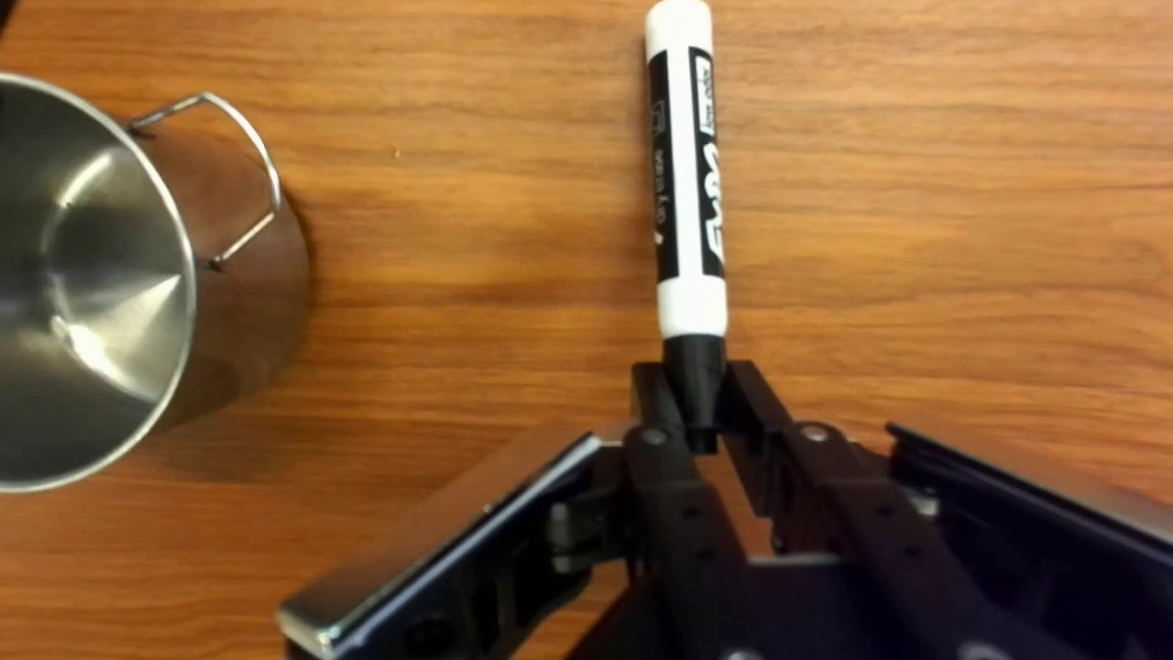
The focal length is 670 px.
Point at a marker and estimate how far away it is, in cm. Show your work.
Location: (685, 175)
Endpoints: (655, 227), (721, 223)
Apparent size = √((721 − 655)² + (227 − 223)²) = 66 px
Real size ≈ 1.7 cm
Distance = focal length × real size / apparent size = 670 × 1.7 / 66 = 17.3 cm
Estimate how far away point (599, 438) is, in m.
0.128
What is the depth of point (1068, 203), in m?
0.205
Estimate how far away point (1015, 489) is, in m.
0.107
